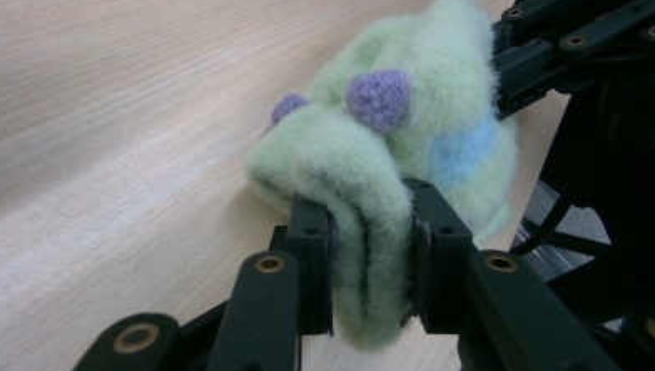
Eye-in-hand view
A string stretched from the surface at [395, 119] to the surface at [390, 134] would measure 0.4 cm.
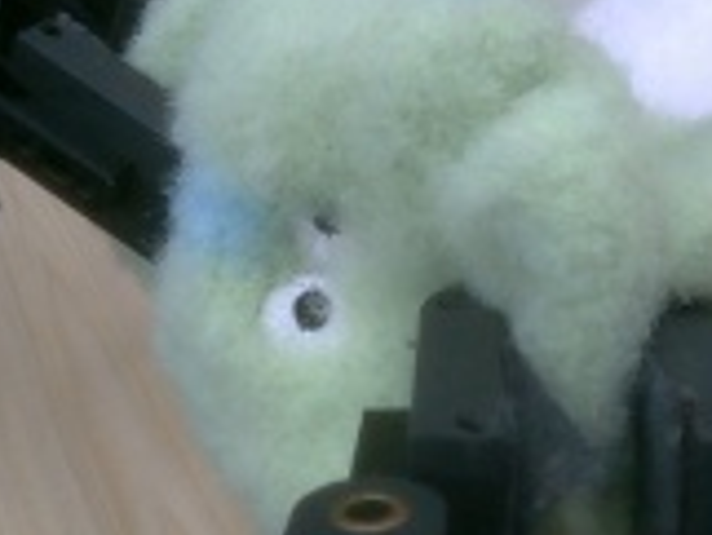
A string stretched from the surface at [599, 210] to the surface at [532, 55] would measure 1.6 cm.
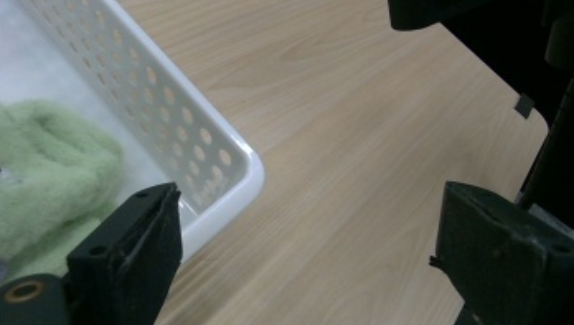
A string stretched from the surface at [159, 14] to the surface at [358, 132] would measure 20.1 cm.
